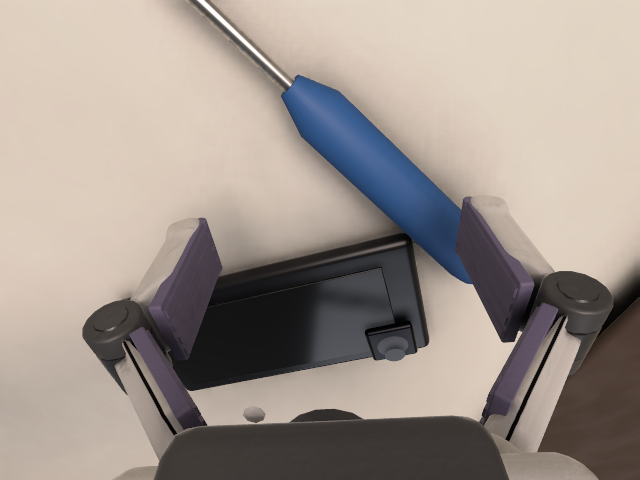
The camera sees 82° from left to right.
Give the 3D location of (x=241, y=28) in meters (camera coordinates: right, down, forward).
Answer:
(-0.026, -0.071, 0.123)

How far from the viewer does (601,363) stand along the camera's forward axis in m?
0.227

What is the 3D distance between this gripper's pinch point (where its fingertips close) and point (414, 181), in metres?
0.042

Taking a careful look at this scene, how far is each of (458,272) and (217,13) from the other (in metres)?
0.144

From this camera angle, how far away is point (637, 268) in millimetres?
208

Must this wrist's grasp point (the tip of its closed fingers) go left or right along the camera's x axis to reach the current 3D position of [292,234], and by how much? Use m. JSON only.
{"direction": "left", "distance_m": 0.019}

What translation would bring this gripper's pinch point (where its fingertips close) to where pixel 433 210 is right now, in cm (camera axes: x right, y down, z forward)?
(4.2, -1.1, 1.9)

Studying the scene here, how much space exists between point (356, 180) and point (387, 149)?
17 millimetres

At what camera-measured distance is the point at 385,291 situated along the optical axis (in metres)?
0.198

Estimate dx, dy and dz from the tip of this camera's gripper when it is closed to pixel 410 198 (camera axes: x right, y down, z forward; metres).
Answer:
(0.032, -0.016, 0.014)

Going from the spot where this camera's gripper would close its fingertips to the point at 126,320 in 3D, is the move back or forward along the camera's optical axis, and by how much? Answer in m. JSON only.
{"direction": "back", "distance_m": 0.041}

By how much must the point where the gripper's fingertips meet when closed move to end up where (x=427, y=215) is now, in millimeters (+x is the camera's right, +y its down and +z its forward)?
(40, -9, 19)

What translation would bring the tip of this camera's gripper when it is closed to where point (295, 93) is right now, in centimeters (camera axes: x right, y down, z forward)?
(-1.4, -5.1, -0.6)

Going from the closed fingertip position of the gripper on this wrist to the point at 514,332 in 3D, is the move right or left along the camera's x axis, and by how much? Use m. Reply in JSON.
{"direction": "right", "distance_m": 0.050}

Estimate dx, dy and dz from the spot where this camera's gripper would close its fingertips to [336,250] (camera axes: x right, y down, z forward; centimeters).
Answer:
(0.3, 0.6, 5.4)

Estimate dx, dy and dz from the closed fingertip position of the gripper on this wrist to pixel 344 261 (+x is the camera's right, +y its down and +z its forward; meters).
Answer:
(0.007, 0.012, 0.052)

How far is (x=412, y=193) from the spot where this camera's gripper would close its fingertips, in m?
0.039

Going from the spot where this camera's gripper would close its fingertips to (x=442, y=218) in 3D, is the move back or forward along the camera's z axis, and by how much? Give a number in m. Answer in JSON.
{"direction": "forward", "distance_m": 0.021}

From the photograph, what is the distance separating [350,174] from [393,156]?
0.059 ft

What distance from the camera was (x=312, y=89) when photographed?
0.429 ft
